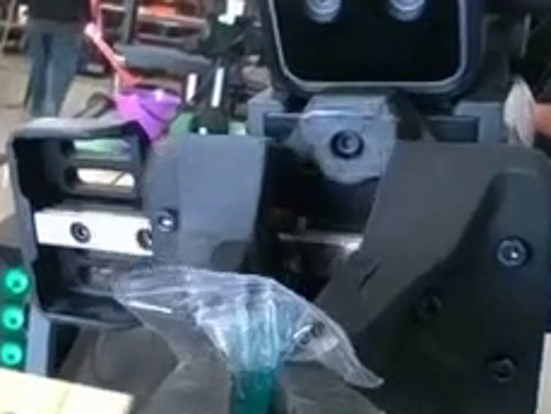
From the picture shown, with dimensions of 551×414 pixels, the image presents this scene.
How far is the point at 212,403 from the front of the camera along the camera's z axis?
83 millimetres

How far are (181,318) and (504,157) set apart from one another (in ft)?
0.26

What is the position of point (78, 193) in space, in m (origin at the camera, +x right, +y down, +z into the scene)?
(-0.054, -0.004, 0.209)

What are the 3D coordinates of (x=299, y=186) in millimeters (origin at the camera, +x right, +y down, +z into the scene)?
(5, -5, 190)

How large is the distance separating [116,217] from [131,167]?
14mm

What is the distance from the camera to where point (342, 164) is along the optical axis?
0.18 metres

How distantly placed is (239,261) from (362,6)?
64 mm

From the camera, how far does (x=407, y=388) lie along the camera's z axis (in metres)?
0.17

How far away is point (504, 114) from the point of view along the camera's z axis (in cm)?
19.1

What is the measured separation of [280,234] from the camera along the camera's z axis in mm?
186

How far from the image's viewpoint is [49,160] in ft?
0.68

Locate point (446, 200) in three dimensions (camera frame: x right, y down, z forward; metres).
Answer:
(0.032, -0.001, 0.157)

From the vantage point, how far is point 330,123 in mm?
187

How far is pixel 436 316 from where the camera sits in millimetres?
163

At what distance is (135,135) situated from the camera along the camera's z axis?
199 mm

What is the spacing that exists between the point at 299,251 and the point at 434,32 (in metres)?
0.06

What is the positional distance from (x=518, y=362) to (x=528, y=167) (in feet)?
0.13
